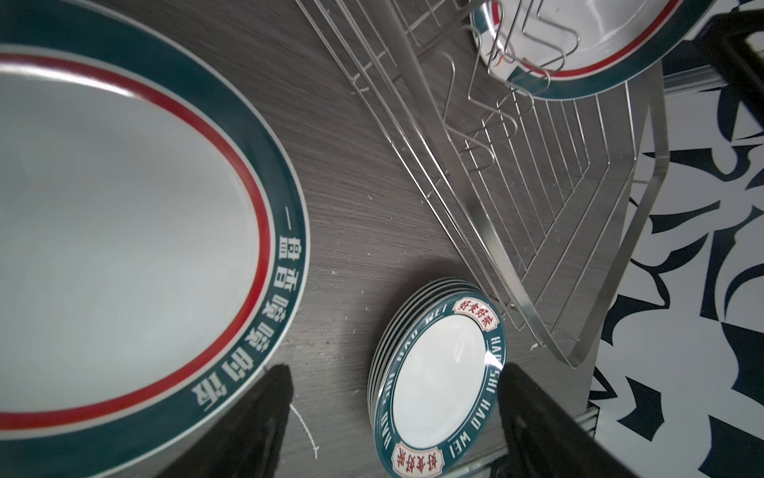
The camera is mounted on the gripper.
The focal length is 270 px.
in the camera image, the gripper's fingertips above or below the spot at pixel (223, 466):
above
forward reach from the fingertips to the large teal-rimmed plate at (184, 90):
9.1 cm
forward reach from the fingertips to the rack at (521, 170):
29.9 cm
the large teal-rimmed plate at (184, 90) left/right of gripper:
left
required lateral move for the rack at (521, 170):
right
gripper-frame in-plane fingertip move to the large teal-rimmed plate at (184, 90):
left: 10.4 cm and up: 8.6 cm
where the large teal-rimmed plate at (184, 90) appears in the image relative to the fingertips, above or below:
above
